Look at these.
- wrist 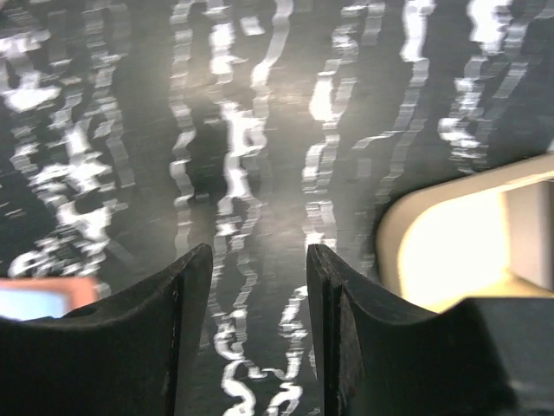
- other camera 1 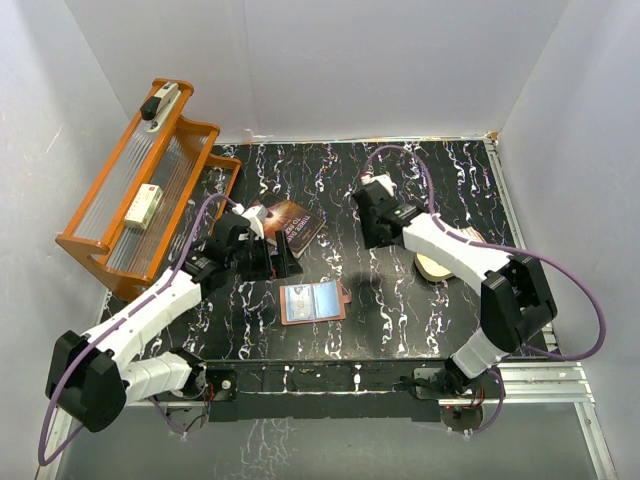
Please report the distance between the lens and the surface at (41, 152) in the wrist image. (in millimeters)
209
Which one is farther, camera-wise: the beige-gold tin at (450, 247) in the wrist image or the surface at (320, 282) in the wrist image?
beige-gold tin at (450, 247) in the wrist image
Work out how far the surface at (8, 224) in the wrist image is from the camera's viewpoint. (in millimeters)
217
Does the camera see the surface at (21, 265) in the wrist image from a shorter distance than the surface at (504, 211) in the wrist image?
yes
